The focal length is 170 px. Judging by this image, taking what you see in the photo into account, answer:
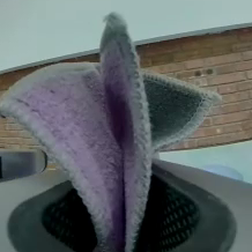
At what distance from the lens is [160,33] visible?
2.669 ft

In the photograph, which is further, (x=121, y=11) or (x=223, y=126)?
(x=223, y=126)

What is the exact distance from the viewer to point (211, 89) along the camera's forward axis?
3.098ft

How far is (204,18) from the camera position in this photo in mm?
744

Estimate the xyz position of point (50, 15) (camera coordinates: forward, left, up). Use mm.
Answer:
(924, 509, 689)

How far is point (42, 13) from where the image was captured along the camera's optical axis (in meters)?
0.933

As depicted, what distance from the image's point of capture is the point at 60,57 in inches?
38.36

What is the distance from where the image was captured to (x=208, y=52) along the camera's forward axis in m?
0.901

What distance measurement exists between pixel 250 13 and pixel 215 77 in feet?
1.358

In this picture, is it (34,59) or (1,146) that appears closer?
(34,59)

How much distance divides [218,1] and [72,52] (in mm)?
899

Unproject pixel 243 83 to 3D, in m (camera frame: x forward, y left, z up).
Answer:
(0.894, -0.694, 0.212)

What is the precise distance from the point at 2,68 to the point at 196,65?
1.351 meters

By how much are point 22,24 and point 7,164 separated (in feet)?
4.192

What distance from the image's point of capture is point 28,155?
0.161 metres

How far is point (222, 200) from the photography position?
0.070m

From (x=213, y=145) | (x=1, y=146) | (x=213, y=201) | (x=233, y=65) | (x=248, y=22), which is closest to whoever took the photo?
(x=213, y=201)

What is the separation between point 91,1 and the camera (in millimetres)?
849

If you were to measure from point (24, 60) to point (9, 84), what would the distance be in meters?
0.372

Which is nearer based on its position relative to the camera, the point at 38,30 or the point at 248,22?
the point at 248,22

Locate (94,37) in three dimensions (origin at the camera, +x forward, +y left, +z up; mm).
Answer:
(895, 187, 496)

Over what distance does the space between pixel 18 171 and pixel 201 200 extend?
14.8 cm

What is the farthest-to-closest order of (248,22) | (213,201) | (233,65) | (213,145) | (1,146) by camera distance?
(1,146)
(213,145)
(233,65)
(248,22)
(213,201)
